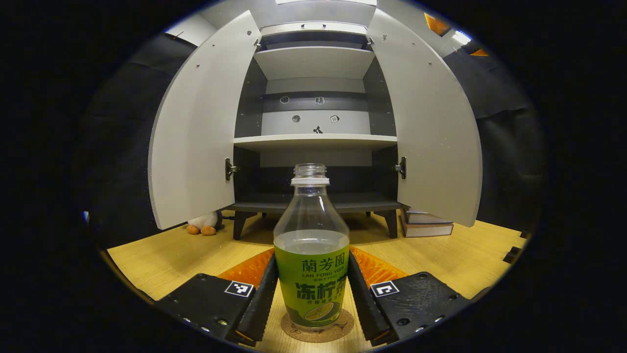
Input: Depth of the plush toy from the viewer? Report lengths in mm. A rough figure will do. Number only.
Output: 396
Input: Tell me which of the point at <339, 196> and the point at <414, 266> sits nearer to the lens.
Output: point at <414, 266>
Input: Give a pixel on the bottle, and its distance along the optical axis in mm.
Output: <311, 255>, 87 millimetres
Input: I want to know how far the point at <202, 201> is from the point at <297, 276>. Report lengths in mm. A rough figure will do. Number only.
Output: 255
